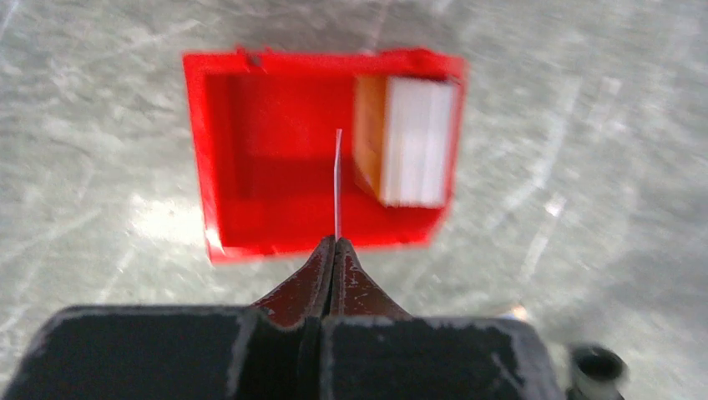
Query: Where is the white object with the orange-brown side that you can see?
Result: It is inside the red open box, against its right side.
Query: I need to know: is the point at [48, 241] over 0.1m from the camera? (Y/N)
Result: Y
Query: What's the z-distance of the bin at pixel [267, 149] from the camera? Round it.
Result: 0.27m from the camera.
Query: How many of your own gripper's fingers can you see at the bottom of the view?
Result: Two fingers
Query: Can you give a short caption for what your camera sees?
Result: Gripper above a red box on a grey surface
